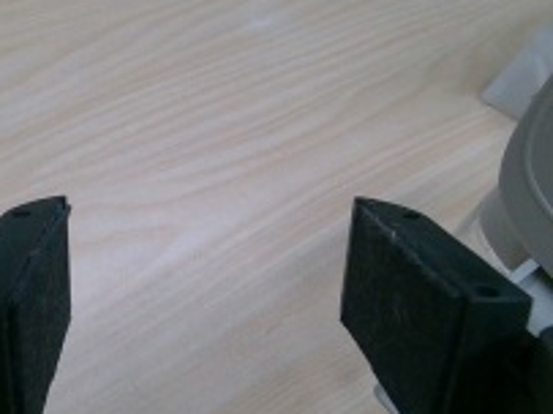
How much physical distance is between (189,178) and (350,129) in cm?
9.6

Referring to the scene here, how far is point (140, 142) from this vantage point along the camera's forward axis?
277 mm

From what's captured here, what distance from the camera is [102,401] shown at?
199 mm

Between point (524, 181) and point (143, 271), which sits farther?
point (143, 271)

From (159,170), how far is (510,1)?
0.986 feet

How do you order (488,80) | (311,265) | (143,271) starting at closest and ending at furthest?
(143,271) < (311,265) < (488,80)

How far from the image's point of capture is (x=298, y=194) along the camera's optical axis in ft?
0.935

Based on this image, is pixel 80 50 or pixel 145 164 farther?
pixel 80 50

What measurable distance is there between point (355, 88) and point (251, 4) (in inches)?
3.35

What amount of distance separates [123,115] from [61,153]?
0.039 m

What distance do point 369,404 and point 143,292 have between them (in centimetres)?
9.7

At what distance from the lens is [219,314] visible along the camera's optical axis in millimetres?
234

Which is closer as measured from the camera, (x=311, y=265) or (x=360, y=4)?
(x=311, y=265)

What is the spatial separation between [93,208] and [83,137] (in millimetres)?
42

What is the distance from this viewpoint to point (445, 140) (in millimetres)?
338

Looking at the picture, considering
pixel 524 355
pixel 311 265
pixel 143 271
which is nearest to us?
pixel 524 355

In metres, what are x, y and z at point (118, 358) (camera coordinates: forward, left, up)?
(0.210, 0.059, -0.056)

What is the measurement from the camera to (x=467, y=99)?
366mm

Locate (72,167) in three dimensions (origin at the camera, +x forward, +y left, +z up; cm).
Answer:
(25.7, 9.2, 1.8)

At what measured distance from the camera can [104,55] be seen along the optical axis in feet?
1.009

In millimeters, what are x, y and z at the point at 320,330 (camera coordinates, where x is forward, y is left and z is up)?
(243, -17, -50)

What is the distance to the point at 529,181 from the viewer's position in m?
0.157

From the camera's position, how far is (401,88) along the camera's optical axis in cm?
35.6
